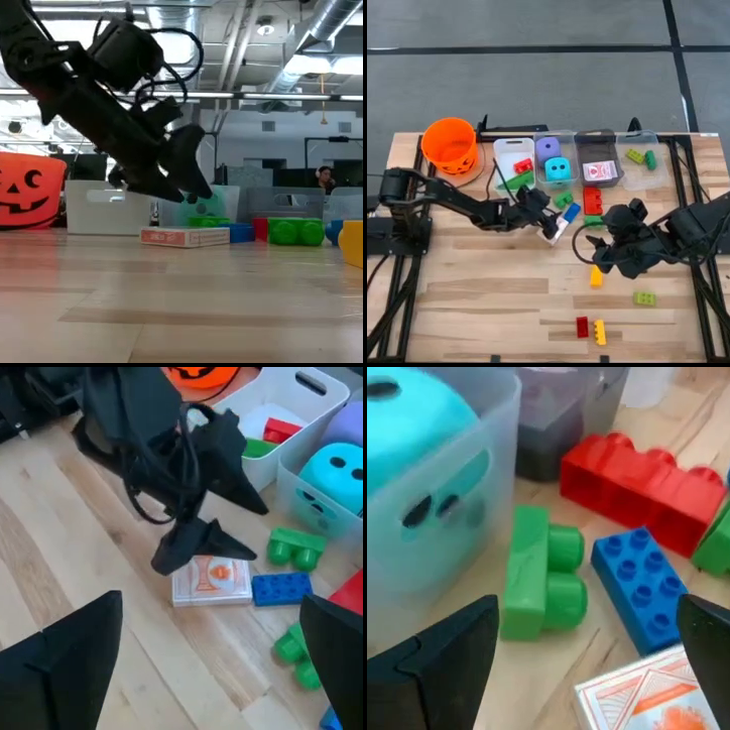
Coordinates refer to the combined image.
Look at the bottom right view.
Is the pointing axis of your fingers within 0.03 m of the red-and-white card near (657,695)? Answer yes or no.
no
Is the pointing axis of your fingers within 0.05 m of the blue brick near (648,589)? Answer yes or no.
yes
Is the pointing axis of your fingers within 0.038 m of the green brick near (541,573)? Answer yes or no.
yes
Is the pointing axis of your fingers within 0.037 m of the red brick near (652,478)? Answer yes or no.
no
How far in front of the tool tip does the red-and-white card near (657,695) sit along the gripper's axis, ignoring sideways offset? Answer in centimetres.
0.6 cm
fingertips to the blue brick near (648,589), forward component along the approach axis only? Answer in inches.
1.8 in
